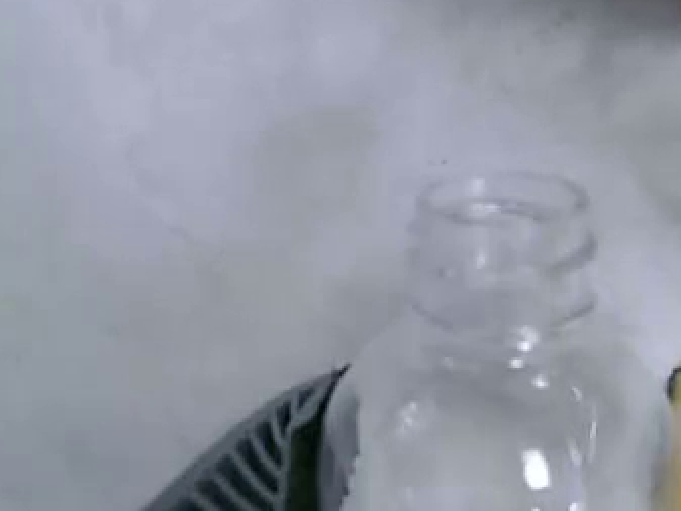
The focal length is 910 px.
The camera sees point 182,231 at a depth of 155 millimeters.
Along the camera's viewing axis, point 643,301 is 141 millimeters out.
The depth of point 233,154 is 151 millimeters.
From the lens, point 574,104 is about 138 millimeters away.
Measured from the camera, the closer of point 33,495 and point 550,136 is point 550,136.
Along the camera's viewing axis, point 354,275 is 150 millimeters out.
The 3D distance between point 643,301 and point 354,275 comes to 47 millimeters.
